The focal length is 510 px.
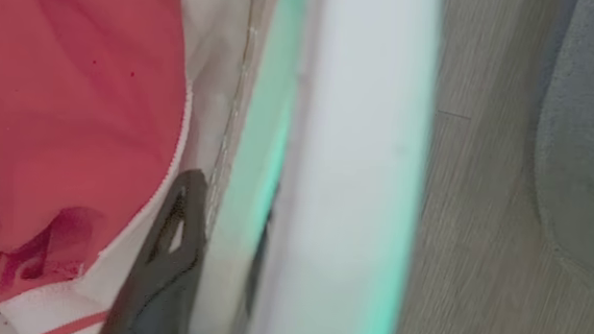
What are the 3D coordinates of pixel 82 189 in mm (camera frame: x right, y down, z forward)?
(-69, 8, 162)

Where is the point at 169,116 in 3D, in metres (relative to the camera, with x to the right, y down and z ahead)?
(-0.041, -0.016, 0.160)

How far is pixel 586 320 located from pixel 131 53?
450 millimetres

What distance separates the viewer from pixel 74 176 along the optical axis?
0.161 metres

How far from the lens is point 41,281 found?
171 mm

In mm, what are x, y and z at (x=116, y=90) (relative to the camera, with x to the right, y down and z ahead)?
(-58, -24, 158)

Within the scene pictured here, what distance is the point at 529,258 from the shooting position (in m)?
0.454

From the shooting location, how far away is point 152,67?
157 mm

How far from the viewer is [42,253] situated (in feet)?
0.568

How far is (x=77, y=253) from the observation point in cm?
17.1

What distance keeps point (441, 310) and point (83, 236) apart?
35.0 cm

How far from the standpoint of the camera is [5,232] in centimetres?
16.4

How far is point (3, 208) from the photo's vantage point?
162 mm

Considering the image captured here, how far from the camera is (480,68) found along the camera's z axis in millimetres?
418
